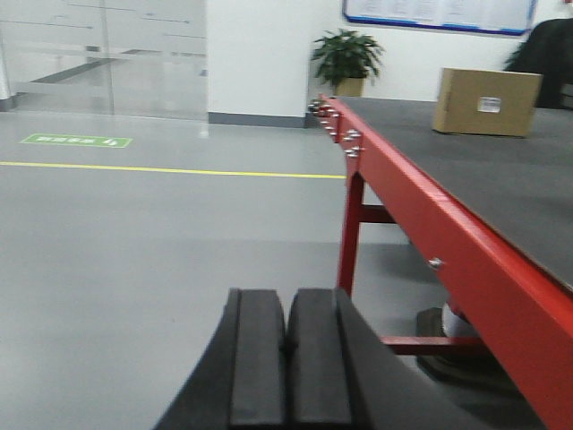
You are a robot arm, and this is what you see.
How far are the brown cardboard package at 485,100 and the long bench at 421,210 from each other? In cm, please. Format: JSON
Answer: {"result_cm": 43.5}
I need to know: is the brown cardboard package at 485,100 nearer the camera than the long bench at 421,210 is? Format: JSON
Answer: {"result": false}
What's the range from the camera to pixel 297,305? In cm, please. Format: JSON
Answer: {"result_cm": 11.2}
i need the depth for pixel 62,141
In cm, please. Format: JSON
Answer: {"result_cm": 335.0}
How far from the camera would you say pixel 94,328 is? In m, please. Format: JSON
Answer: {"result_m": 1.456}
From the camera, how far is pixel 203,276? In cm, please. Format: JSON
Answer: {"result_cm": 178.2}
